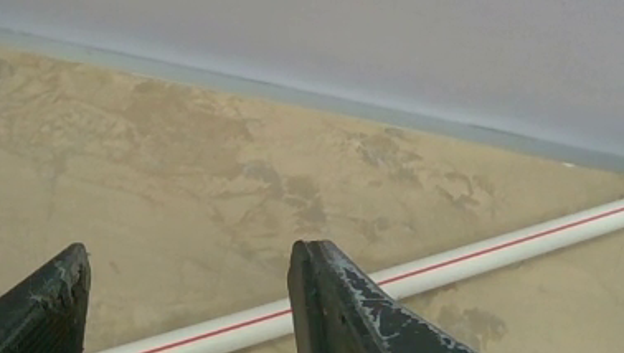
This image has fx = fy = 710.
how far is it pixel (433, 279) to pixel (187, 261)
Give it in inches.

7.7 in

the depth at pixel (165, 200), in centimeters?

56.3 cm

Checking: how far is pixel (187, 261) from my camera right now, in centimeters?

54.1 cm

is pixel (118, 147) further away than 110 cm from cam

No

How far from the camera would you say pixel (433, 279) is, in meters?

0.584 m

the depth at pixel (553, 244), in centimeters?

63.9 cm

